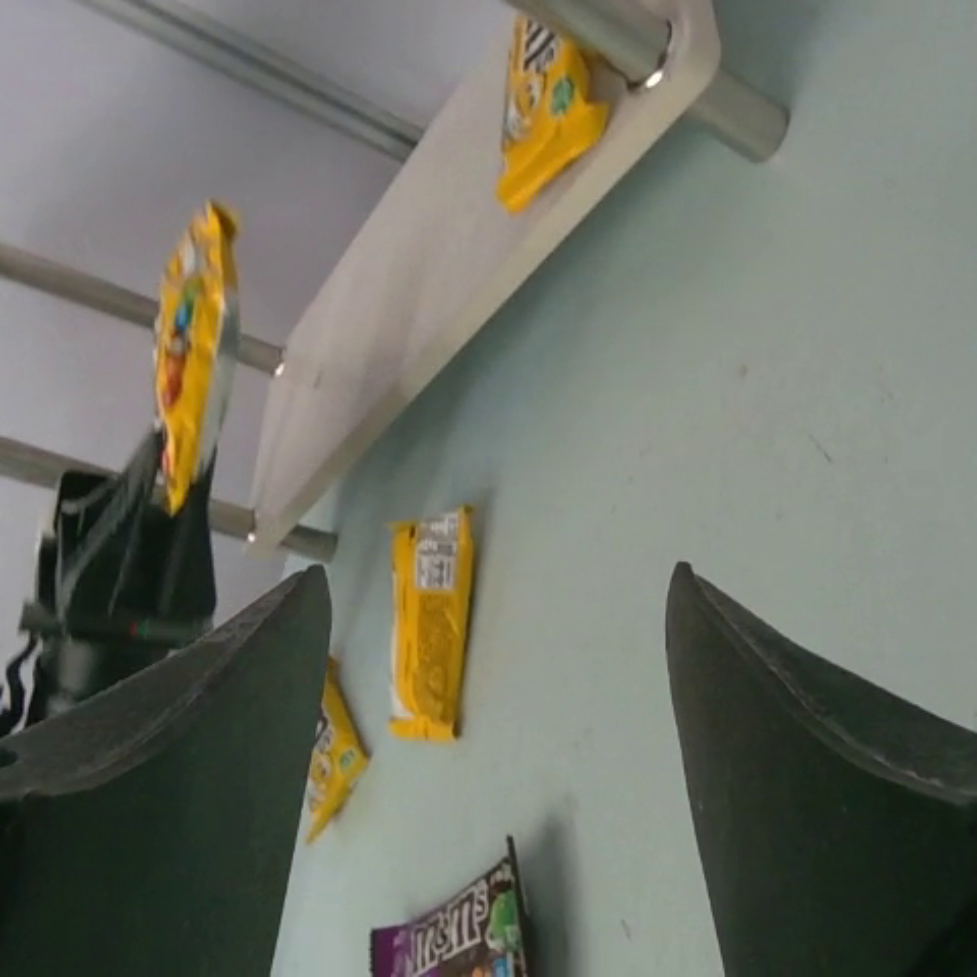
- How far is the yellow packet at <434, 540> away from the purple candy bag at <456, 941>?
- approximately 196 mm
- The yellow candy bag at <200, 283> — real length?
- approximately 105 mm
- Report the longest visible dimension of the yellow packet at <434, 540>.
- approximately 116 mm
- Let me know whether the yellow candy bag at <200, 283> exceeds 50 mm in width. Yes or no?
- no
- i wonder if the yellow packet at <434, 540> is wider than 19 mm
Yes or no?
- yes
